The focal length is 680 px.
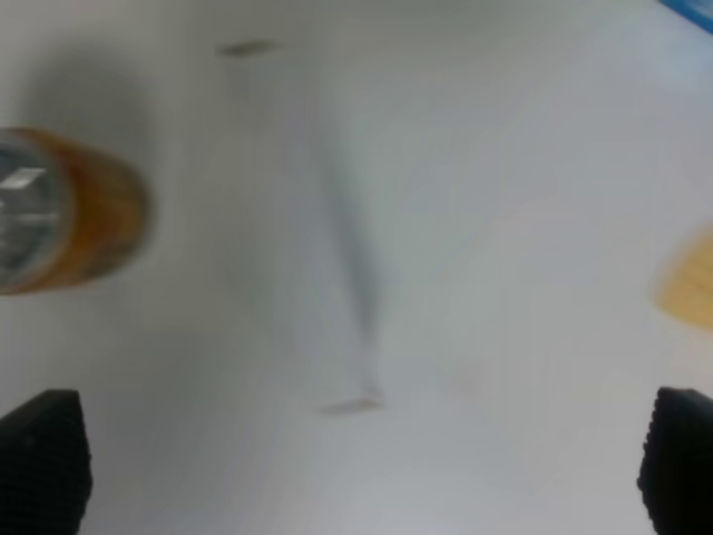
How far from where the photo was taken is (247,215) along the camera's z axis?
1.078 feet

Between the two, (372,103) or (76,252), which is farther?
(372,103)

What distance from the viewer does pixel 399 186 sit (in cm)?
32.5

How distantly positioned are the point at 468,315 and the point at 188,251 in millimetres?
139

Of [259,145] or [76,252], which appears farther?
[259,145]

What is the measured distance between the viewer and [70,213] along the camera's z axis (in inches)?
10.16

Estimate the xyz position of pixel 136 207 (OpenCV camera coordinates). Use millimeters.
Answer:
(-104, -28, 318)

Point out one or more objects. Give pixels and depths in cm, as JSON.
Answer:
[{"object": "gold can", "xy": [56, 213], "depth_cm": 25.3}]

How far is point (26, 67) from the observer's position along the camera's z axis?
328 millimetres

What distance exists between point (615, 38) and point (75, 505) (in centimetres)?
30.1

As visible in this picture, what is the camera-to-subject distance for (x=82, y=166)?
10.74 inches

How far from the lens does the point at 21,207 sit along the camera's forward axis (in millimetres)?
248

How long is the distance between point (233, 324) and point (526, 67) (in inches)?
7.31

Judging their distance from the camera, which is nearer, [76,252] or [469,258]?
[76,252]

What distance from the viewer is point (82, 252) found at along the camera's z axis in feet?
0.894

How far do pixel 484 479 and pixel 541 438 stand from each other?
1.37 inches

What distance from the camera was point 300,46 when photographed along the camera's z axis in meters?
0.323

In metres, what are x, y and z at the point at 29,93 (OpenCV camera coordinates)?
(-0.158, -0.084, 0.329)
